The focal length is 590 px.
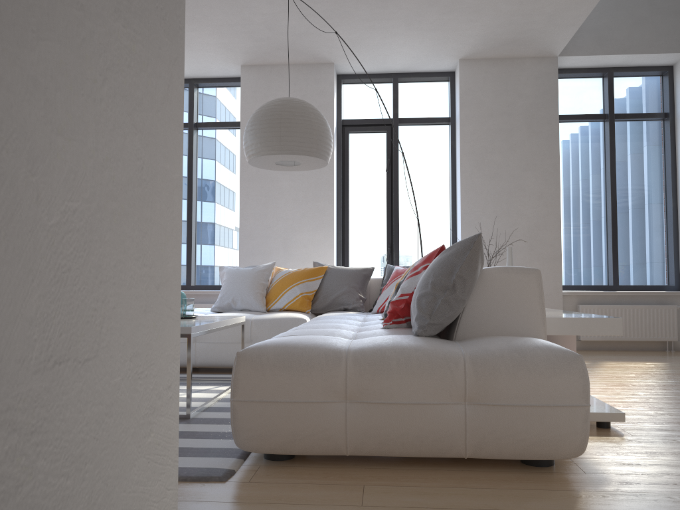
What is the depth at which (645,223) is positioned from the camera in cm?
633

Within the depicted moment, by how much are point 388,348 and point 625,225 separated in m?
5.18

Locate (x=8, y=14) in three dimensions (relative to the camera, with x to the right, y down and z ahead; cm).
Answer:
(-11, -8, 20)

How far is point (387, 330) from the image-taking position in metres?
2.71

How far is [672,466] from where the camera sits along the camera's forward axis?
82.3 inches

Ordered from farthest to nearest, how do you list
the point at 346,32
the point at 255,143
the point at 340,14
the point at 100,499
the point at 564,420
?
the point at 346,32 → the point at 340,14 → the point at 255,143 → the point at 564,420 → the point at 100,499

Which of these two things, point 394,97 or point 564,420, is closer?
point 564,420

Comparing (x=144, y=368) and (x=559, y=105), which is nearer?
(x=144, y=368)

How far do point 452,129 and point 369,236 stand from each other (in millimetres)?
1474

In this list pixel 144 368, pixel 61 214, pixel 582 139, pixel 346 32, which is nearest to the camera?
pixel 61 214

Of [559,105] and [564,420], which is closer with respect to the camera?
[564,420]

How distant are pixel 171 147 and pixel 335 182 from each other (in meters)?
6.04

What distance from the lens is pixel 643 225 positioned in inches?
249

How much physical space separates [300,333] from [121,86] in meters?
2.40

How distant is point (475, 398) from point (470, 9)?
4008 mm

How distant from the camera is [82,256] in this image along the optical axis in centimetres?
24

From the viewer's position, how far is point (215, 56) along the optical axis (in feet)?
19.8

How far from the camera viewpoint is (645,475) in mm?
1993

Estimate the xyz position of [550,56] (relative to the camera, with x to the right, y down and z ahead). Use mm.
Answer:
(2151, -2035, 6027)

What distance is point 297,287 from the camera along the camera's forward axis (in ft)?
15.9

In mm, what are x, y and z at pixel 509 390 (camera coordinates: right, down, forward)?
(578, 463, 2007)

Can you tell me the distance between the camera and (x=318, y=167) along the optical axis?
4.06m

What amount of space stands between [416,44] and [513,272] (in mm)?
3836
